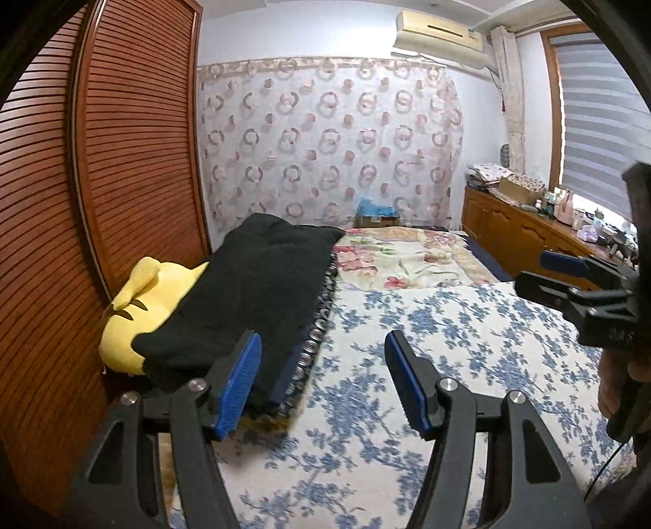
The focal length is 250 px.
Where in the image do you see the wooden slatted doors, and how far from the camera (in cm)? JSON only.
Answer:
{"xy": [134, 142], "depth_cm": 55.7}

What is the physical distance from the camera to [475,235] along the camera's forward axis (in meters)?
1.91

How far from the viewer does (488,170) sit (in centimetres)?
164.0

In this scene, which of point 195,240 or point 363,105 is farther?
point 363,105

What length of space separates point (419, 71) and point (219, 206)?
6.871 feet

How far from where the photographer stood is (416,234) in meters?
1.41

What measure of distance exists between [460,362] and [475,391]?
52 millimetres

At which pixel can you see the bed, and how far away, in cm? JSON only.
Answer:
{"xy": [447, 325], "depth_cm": 35.2}

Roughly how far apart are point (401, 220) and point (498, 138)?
1.34 metres

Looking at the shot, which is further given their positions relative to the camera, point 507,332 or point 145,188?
point 145,188

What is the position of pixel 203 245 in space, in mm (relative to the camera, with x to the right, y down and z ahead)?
(-601, -125, 1166)

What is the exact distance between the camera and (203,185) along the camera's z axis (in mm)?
1886

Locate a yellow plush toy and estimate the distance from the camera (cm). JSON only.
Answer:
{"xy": [134, 301], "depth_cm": 50.8}

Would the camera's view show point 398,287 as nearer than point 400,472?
No

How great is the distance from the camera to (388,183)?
6.428ft

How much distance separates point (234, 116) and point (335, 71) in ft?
2.88

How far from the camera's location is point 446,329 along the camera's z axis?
0.34 metres

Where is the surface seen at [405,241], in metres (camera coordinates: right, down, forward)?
(0.448, -0.161, 1.309)

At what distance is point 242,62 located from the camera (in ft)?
4.68

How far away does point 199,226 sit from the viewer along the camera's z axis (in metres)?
1.12
